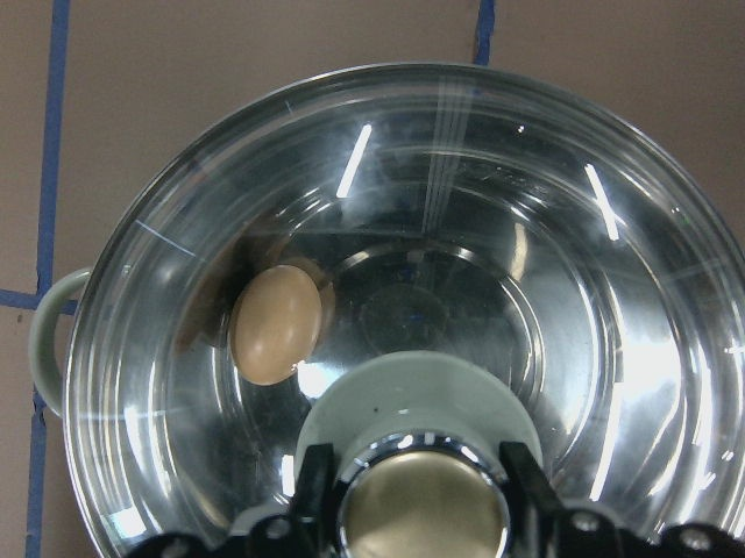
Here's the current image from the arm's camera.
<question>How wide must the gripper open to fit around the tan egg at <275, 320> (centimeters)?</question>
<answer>4.1 centimeters.</answer>
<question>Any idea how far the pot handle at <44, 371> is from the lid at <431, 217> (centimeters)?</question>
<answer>17.8 centimeters.</answer>
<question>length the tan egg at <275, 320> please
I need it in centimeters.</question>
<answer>5.9 centimeters.</answer>
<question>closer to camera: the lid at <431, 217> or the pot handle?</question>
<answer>The pot handle.</answer>
